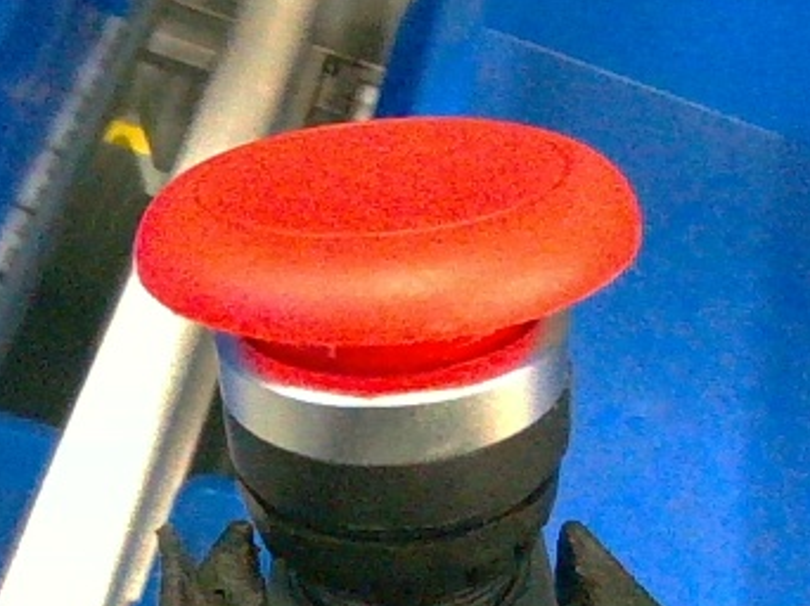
Looking at the red-capped button, how wide is it? Reply in plain English.
=> About 0.04m.
How far does the red-capped button lie from the point of view of this shot? Reply in plain English.
=> About 0.07m from the camera.
